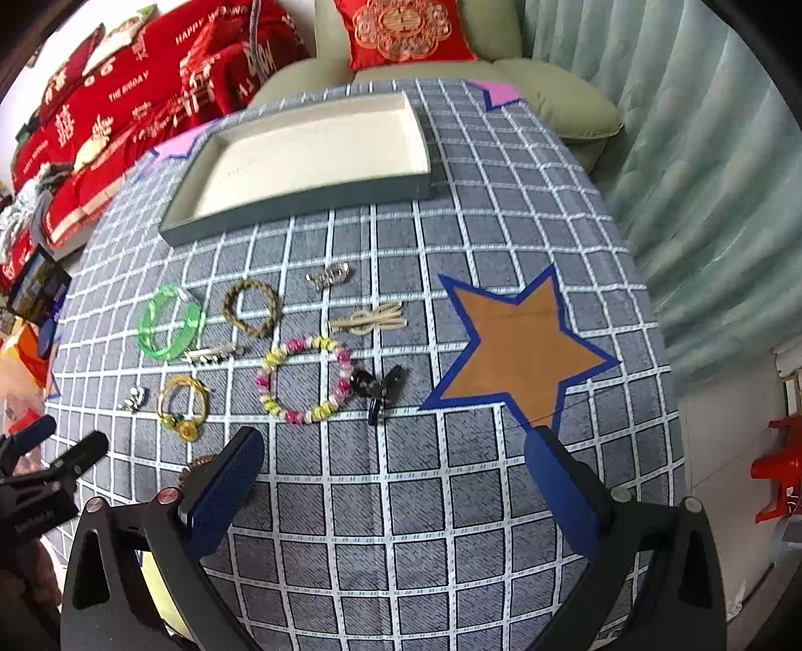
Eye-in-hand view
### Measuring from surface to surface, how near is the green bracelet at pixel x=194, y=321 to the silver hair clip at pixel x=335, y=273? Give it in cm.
10

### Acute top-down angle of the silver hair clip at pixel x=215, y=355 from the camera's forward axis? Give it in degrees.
85

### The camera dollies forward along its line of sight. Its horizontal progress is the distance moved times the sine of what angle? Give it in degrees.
24

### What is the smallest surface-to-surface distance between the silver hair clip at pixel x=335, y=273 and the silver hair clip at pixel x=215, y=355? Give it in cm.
7

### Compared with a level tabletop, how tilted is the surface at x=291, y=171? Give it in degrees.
0

